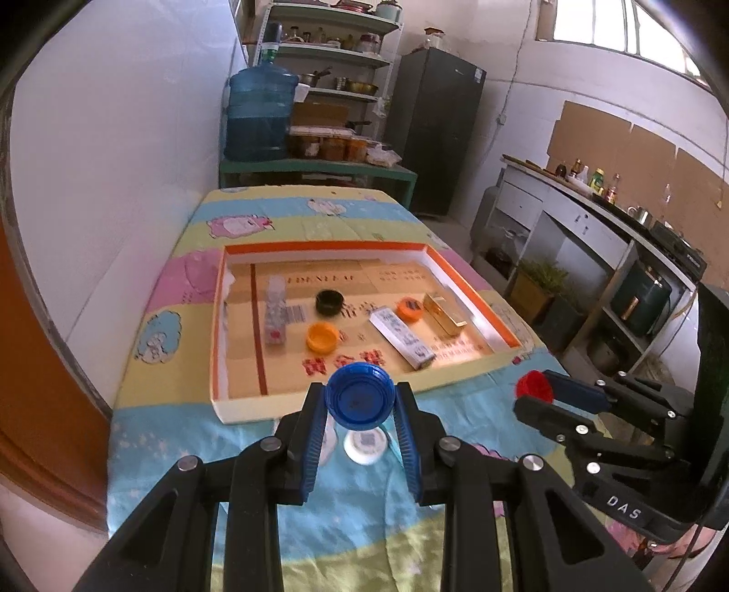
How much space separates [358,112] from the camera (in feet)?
6.131

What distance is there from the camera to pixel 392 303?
0.331 meters

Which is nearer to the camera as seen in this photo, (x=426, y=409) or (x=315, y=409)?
(x=315, y=409)

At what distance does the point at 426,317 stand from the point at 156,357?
297 mm

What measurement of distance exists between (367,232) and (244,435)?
0.407 m

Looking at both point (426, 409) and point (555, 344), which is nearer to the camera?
point (426, 409)

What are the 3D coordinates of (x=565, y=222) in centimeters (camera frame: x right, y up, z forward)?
(94.3, 44.3, 98.0)

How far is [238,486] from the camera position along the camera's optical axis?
2.31 inches

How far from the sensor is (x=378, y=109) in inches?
65.59

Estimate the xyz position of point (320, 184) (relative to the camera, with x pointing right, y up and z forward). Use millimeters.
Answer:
(-246, 824, 1579)

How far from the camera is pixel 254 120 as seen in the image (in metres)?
0.793

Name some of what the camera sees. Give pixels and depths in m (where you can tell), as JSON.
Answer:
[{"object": "black cap", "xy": [329, 301], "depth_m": 0.298}, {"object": "water jug", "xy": [262, 116]}, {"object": "clear case", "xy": [274, 317]}, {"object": "gold box", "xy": [444, 314], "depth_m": 0.313}, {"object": "blue bottle cap", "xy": [359, 396], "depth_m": 0.120}, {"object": "white printed box", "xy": [401, 336], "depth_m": 0.275}]

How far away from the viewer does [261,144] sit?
856 mm

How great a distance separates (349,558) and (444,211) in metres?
2.561

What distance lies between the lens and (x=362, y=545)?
0.136 meters

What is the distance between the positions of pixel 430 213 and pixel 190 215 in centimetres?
216.1

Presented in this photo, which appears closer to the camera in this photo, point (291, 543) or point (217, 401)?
point (291, 543)

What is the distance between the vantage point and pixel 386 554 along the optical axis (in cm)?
13.3
